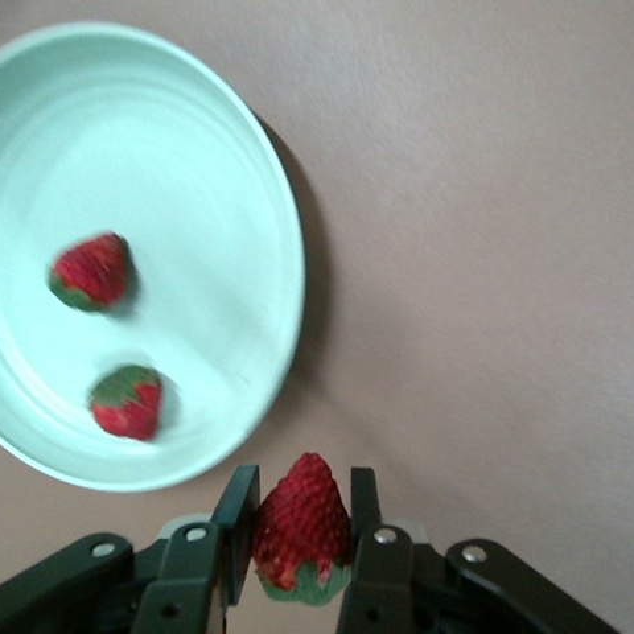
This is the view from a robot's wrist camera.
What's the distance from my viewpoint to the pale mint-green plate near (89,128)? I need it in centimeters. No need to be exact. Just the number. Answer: 23
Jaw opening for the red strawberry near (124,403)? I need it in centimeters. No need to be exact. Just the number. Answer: 3
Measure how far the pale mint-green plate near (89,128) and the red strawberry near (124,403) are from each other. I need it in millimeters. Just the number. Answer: 127
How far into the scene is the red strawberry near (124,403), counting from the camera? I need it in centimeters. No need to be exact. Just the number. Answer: 22
